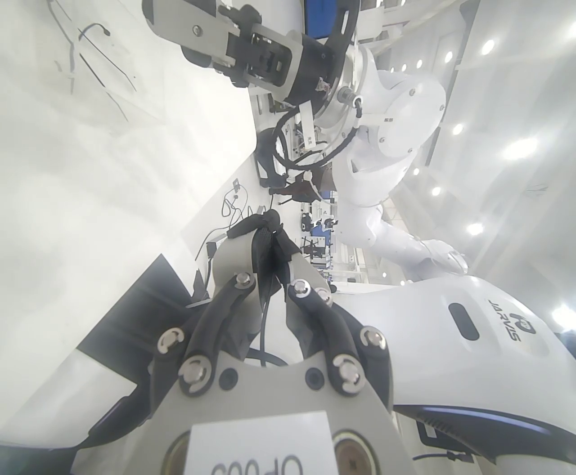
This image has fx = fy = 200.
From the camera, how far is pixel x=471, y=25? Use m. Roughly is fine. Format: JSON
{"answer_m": 3.88}
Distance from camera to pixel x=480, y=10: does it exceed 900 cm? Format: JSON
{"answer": false}
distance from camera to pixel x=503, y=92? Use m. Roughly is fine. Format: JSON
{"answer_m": 3.57}
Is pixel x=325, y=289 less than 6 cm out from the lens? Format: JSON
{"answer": false}
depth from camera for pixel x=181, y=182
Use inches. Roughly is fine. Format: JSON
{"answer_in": 13}
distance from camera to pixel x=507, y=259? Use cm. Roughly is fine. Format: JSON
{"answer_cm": 379}
